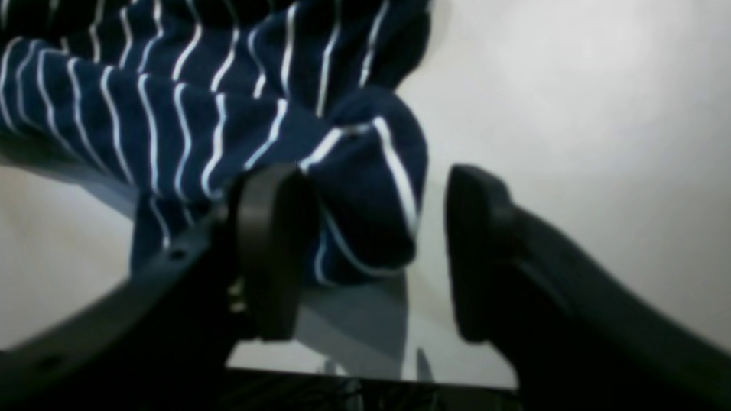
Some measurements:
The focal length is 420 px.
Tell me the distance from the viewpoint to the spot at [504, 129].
The camera is 21.6 centimeters from the spot at [504, 129].
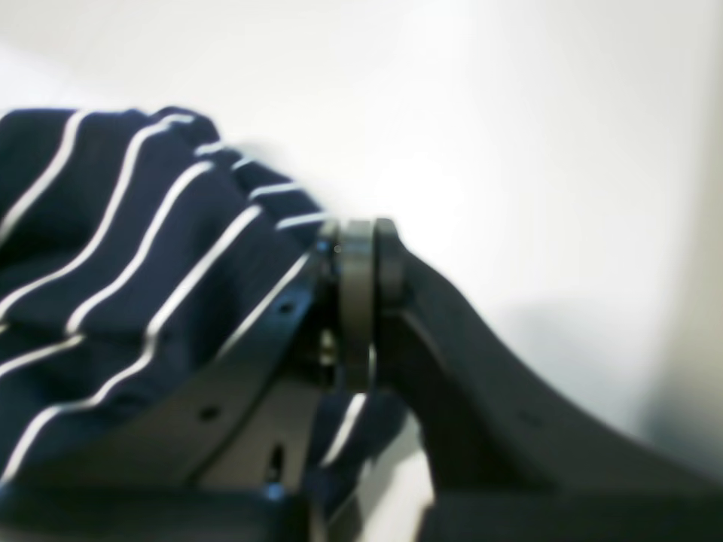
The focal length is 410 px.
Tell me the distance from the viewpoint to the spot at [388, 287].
The camera is 9.0 centimeters from the spot at [388, 287].
